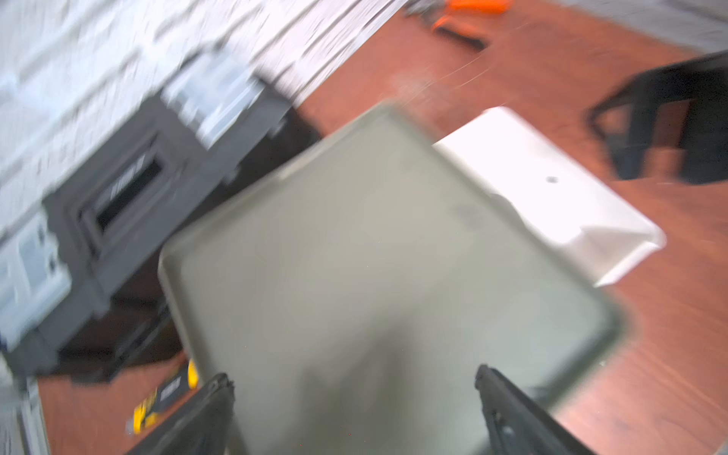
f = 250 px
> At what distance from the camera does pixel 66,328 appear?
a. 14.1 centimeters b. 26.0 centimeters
b
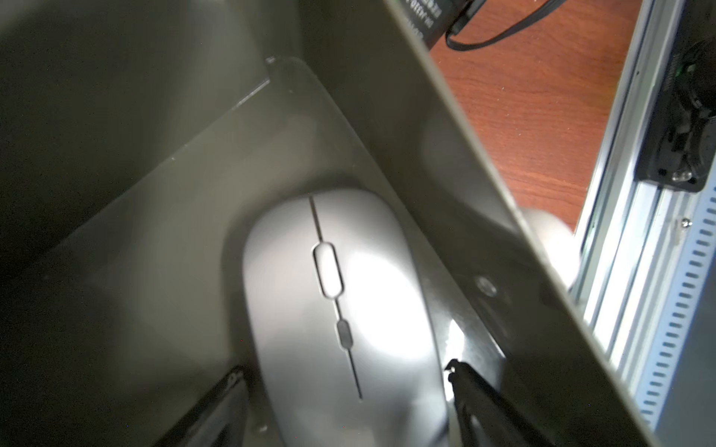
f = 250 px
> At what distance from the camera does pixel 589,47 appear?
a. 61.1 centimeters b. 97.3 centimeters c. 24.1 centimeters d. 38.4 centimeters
c
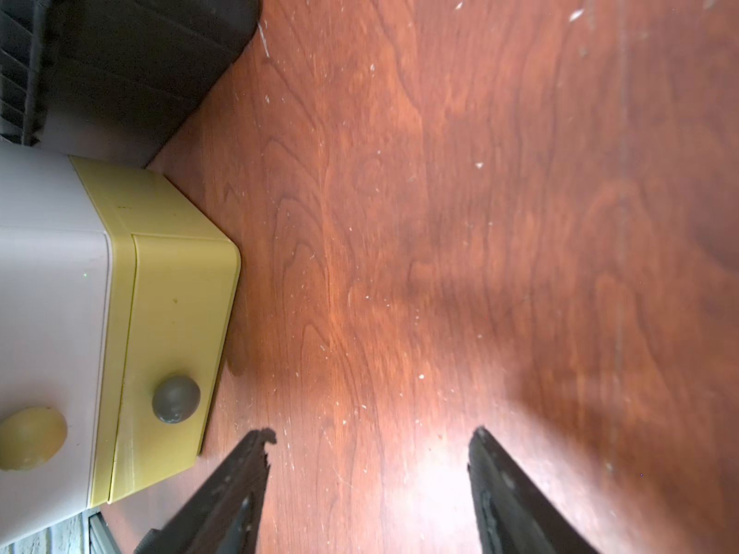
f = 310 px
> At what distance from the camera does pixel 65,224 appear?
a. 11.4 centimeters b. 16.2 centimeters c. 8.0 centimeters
b
